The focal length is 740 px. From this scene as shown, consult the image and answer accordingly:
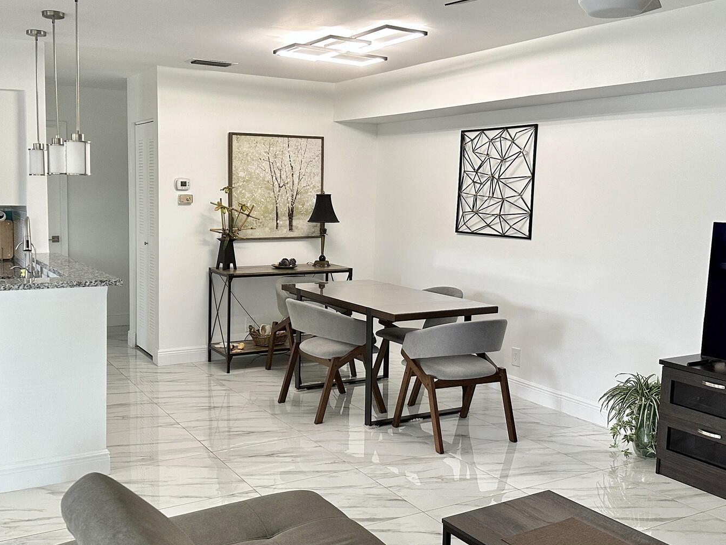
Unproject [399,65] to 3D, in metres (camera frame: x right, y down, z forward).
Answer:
(0.27, -1.59, 5.72)

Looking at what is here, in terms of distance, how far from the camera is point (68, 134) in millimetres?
7065

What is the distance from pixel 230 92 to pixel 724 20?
3.96m

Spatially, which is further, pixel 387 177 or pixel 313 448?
pixel 387 177

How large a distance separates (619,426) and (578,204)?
158cm

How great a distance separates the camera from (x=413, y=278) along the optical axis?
6835 mm

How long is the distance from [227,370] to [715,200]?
12.7 feet

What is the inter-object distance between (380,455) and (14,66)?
3583 millimetres

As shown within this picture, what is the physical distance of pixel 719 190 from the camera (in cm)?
435

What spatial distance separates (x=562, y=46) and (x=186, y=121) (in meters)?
3.13

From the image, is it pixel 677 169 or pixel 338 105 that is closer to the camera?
pixel 677 169

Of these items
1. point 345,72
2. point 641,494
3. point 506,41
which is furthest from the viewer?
point 345,72

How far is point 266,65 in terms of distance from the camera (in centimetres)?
587

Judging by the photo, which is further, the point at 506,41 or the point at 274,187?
the point at 274,187

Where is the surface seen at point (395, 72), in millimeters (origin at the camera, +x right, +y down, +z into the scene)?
(263, -1652, 6137)

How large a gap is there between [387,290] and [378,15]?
2.24 meters

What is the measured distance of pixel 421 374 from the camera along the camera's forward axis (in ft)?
15.1

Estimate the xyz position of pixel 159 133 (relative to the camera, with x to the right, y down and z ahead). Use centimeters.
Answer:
(-170, -116, 608)

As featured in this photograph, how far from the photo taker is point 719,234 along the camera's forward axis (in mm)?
4062

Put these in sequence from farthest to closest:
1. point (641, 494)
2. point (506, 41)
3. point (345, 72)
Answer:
point (345, 72)
point (506, 41)
point (641, 494)

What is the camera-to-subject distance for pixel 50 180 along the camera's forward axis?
698cm

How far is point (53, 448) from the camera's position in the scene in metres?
3.79

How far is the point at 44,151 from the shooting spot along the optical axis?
4.04 metres
